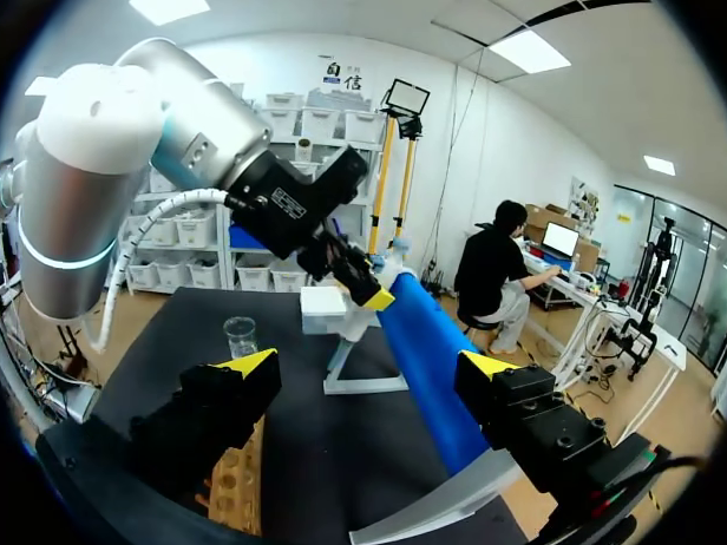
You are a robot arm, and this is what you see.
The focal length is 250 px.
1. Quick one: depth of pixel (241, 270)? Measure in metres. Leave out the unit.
1.865
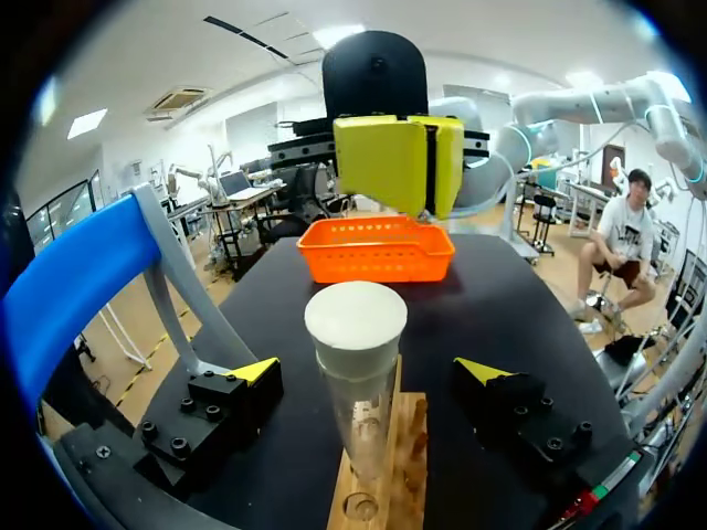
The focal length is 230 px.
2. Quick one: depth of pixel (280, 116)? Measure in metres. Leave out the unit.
4.277
